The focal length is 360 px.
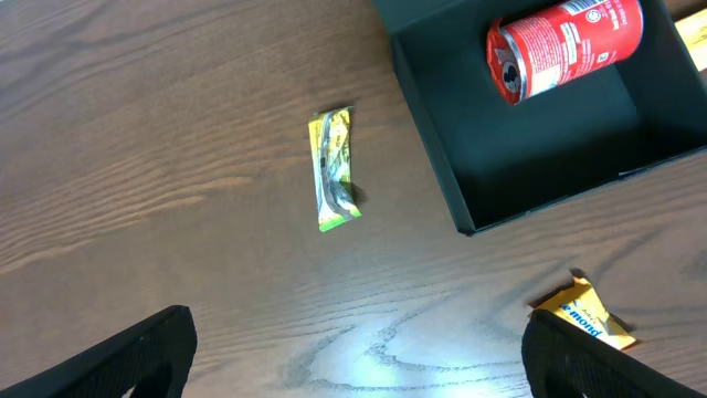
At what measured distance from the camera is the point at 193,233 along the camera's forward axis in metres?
0.407

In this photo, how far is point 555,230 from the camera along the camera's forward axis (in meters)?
0.343

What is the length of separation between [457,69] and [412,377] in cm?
31.5

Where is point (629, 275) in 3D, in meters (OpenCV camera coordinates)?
(0.254, 0.071, 0.330)

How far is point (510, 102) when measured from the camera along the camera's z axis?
345mm

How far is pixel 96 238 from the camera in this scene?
1.407 feet

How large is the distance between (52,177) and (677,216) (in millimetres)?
688

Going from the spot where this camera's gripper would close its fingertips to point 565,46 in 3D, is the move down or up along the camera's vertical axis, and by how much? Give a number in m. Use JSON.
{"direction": "up", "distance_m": 0.156}

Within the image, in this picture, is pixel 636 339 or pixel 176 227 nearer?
pixel 636 339

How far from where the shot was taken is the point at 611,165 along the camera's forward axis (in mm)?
337

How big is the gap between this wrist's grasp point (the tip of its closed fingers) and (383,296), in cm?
28.1

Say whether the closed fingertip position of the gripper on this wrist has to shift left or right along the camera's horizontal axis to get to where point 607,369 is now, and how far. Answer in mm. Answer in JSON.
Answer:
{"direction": "right", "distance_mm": 46}

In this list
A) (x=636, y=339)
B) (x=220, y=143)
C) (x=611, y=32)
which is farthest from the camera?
(x=220, y=143)

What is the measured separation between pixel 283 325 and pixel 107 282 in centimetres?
22.4

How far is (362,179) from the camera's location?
1.239ft

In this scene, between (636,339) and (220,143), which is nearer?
(636,339)

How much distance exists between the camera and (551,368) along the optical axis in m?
0.082

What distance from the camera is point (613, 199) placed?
336mm

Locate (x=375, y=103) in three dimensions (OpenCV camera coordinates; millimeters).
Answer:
(20, -102, 380)

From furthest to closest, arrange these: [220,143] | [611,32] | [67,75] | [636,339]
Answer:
[67,75] → [220,143] → [636,339] → [611,32]

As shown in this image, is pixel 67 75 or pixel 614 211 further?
pixel 67 75

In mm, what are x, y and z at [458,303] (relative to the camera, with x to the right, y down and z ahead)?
(102, 103, 354)

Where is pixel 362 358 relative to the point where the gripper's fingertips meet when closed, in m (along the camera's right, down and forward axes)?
(0.008, 0.130, 0.272)

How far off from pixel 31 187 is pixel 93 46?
194 mm

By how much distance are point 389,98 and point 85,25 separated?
0.401m

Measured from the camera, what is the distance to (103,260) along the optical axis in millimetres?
426

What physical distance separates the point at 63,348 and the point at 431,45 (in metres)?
0.542
